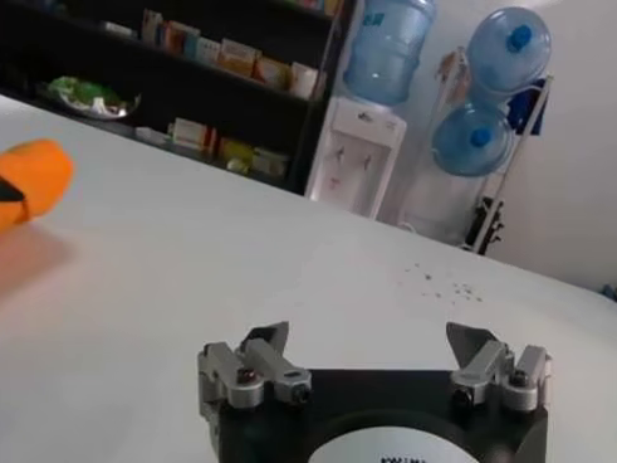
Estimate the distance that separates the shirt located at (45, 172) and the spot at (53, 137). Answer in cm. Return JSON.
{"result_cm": 34.2}
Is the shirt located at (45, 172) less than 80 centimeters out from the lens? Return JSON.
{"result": true}
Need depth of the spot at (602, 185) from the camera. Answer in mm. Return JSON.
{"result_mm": 1716}
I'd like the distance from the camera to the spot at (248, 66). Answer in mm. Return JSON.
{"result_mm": 1756}
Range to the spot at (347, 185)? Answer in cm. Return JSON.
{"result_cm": 161.2}
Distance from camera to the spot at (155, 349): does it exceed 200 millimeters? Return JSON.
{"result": true}
